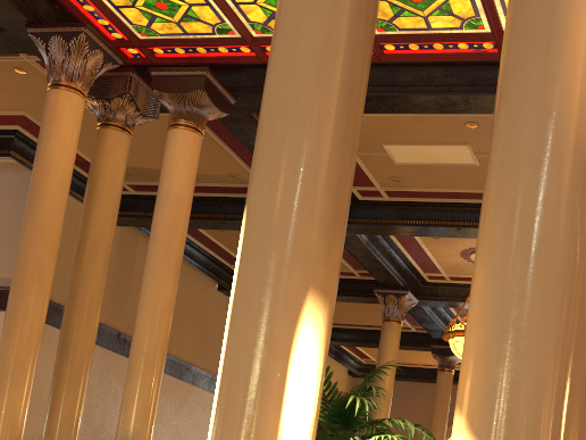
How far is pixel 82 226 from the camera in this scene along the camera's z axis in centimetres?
1072

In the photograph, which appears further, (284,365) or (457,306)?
(457,306)

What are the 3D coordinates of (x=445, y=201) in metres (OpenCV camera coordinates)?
(2.05, -0.26, 13.70)

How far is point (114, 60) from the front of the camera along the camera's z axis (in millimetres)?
10672

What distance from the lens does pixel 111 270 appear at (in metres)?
16.2

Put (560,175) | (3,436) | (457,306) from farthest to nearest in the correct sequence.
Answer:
(457,306), (3,436), (560,175)

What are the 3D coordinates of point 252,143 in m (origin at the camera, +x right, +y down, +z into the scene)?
(-0.47, -0.85, 12.25)

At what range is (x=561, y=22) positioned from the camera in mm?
3209

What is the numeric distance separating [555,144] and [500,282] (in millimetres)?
460

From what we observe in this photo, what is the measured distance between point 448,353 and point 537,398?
18.1 metres

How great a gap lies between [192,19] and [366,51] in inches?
276

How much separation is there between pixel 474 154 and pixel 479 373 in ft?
31.0

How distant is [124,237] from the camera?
1651 cm

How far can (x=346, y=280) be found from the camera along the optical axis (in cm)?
1815

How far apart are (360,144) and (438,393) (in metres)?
9.46

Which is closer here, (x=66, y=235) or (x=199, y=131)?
(x=199, y=131)

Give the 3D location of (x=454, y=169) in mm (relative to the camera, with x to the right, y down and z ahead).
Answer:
(2009, -636, 12701)

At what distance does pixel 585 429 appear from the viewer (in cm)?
360

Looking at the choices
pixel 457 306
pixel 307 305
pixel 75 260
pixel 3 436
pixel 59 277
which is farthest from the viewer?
pixel 457 306

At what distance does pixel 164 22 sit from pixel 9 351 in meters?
3.51

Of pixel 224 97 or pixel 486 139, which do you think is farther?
pixel 486 139

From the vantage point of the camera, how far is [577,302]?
3.01 metres

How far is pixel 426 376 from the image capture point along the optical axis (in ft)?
81.8
